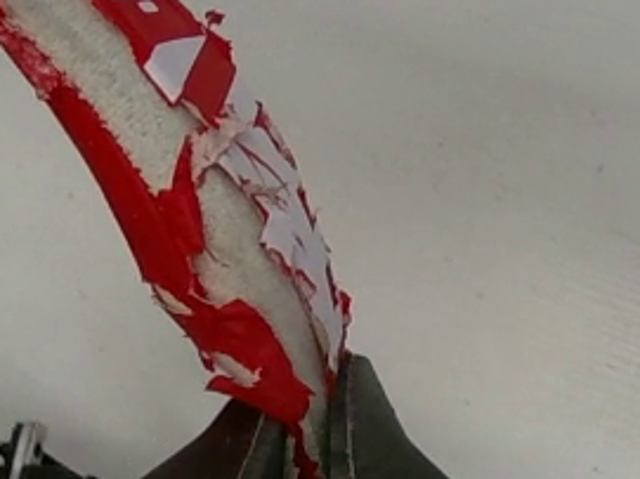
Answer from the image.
distance from camera to the headband at pixel x=157, y=116? Report lengths in mm. Roughly is fine. 106
Pixel x=178, y=461 is how far from the headband at pixel x=157, y=116? Report lengths in mm. Roughly is fine. 39
Estimate how far from the lens pixel x=171, y=105 is. Report lengths in mm. Roughly is fine. 107
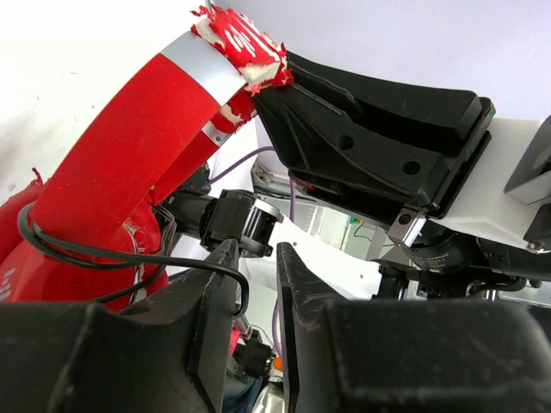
distance from camera to the headband at pixel x=128, y=163? Report lengths in mm. Roughly is fine. 100
Pixel x=365, y=52 is how far from the headband at pixel x=128, y=163? Report lengths in mm. Roughly is fine. 499
Estimate how far from the lens pixel x=427, y=241 is. Report lengths in mm. Roughly is fine. 214
